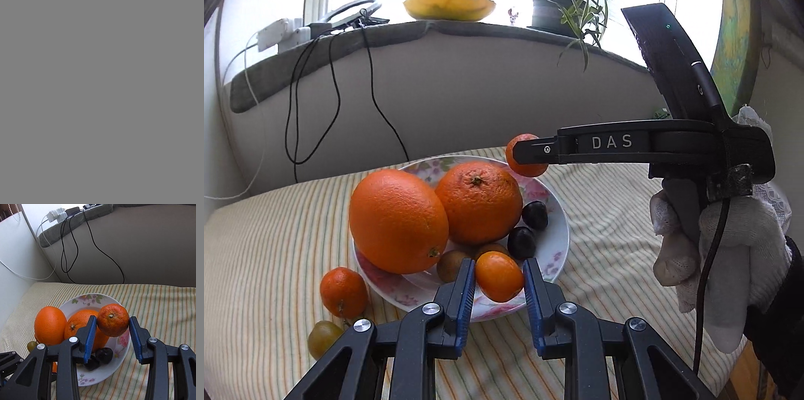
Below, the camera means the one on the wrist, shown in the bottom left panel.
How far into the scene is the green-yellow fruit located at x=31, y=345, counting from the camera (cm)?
17.3 cm

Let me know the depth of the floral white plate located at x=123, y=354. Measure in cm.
12.4 cm

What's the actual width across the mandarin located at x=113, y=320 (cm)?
3.7 cm

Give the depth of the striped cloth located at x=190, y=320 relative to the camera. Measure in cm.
14.9 cm

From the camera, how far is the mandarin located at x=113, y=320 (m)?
0.110 m

